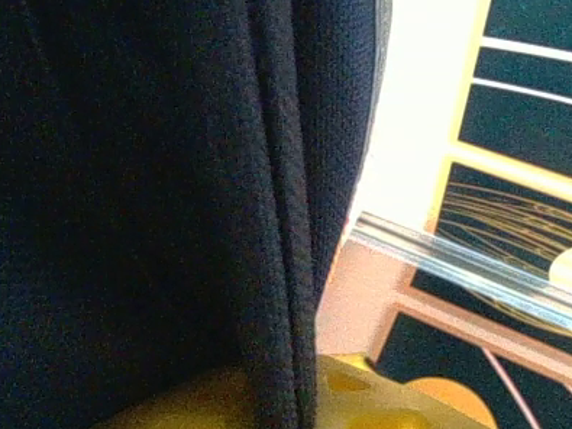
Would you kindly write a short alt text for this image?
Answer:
Close-up of folded cloth beside a patterned surface
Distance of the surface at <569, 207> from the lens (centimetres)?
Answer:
68.5
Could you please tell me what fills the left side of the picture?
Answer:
It is a dark, navy or black fabric with a ribbed-looking texture and long folds.
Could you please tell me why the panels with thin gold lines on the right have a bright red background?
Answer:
The background behind those gold lines is actually dark, not bright red.
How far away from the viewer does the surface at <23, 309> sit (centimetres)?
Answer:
8.4
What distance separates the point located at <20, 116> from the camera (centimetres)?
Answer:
8.5
